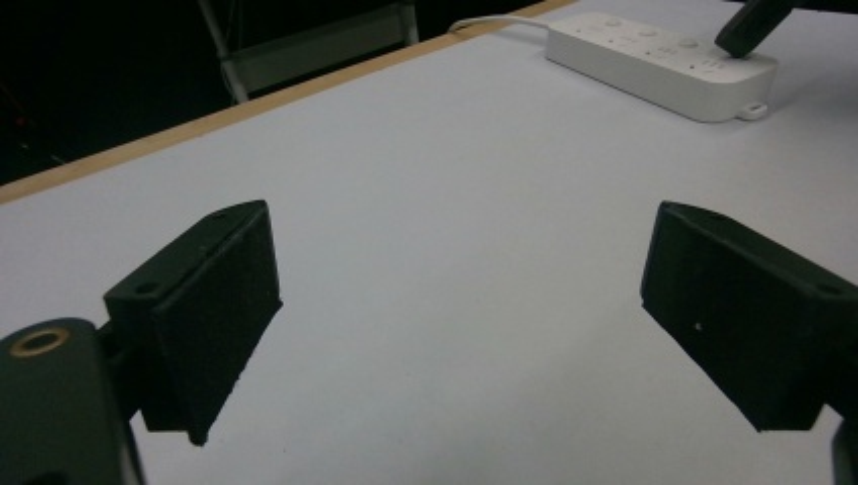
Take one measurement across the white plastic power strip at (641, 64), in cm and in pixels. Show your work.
Physical size ≈ 19.8 cm
Edge pixels: (549, 40), (766, 97)
Size in the image = √((766 − 549)² + (97 − 40)²) = 224 px
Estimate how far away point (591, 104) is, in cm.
37.4
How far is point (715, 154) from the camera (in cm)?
29.7
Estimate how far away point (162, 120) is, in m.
1.51
